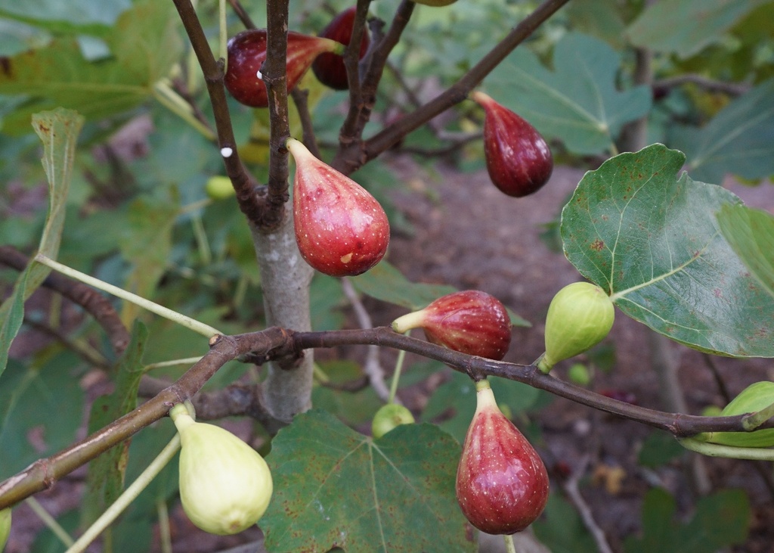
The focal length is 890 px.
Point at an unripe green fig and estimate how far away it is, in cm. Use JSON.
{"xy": [219, 477], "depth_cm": 29.0}
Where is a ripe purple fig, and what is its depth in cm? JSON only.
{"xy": [498, 472], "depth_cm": 33.5}
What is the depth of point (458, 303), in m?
0.388
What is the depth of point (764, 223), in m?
0.301
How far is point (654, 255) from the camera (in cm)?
37.9
